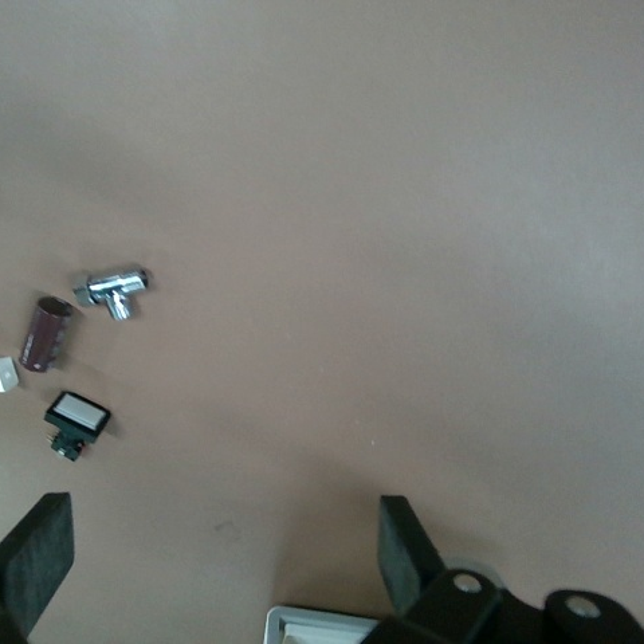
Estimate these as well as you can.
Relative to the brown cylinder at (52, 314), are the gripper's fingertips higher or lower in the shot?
The gripper's fingertips are lower in the shot.
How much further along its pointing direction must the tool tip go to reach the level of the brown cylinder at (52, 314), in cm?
About 26.9cm along the axis.
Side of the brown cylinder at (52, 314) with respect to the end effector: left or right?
From what I can see, left.
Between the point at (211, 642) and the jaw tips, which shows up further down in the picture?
In the picture, the point at (211, 642) appears further down.
